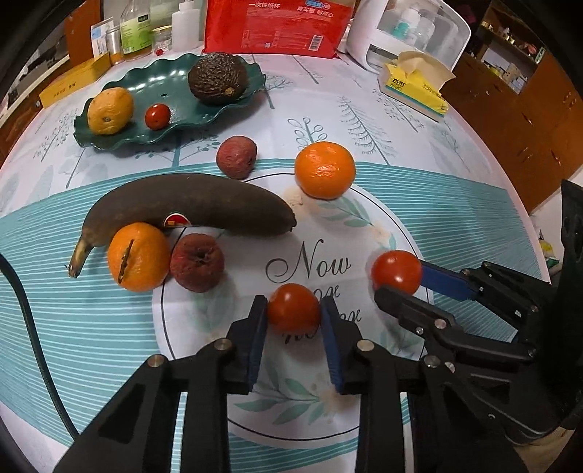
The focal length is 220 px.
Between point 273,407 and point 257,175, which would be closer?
point 273,407

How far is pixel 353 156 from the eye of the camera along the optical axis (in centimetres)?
20.2

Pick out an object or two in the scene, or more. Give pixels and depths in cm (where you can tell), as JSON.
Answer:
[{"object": "tissue box", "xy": [415, 87], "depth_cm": 27.6}, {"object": "yellow citrus", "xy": [109, 111]}, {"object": "small red tomato", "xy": [293, 305], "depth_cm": 10.6}, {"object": "green wavy plate", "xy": [171, 91], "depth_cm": 19.9}, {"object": "red package", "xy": [277, 25]}, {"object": "cherry tomato", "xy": [157, 115], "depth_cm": 15.2}]

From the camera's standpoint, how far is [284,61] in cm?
30.0

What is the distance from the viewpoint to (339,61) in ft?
1.18

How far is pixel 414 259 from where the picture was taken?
5.10 inches

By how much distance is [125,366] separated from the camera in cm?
9.3

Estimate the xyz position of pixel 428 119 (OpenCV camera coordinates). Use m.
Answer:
(0.263, -0.243, 0.315)

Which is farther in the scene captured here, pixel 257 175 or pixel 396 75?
pixel 396 75

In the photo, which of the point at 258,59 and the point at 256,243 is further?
the point at 258,59

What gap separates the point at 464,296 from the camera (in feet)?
0.38

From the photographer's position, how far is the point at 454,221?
19.9 centimetres

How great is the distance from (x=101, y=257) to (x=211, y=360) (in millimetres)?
119

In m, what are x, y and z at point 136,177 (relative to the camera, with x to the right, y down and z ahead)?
(-0.127, -0.057, 0.147)

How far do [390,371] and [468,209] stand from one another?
266 millimetres

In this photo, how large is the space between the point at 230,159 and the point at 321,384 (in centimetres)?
15.5

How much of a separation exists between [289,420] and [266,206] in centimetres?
12.7

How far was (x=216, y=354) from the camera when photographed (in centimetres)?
7.1
